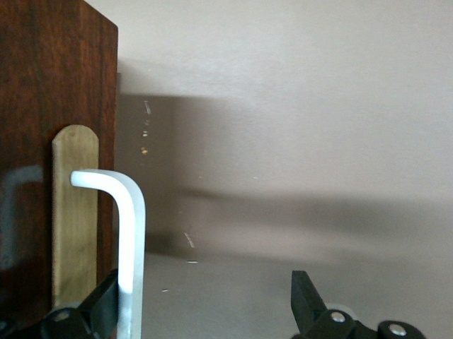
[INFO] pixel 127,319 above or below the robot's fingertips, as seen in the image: below
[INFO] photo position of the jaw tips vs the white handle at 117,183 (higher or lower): lower
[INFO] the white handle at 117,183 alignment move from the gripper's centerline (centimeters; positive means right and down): [-4.2, -6.0]
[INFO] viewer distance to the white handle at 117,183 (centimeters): 12.8
